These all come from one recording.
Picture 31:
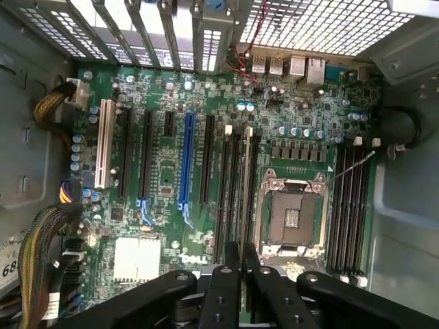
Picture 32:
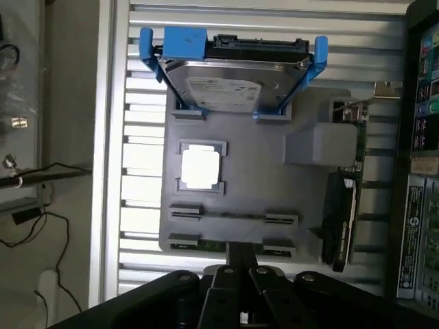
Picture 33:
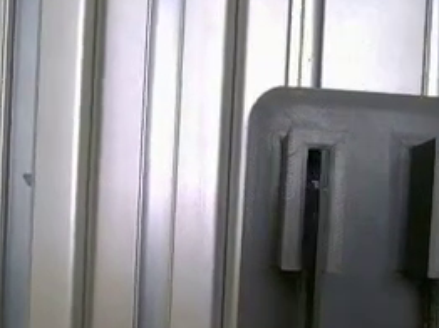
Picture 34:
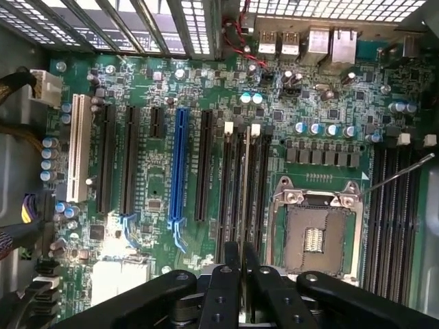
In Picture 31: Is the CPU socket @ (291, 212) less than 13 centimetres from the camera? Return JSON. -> {"value": false}
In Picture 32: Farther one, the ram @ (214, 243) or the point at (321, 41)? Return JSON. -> {"value": "ram @ (214, 243)"}
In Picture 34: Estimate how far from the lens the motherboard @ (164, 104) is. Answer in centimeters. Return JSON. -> {"value_cm": 22.5}
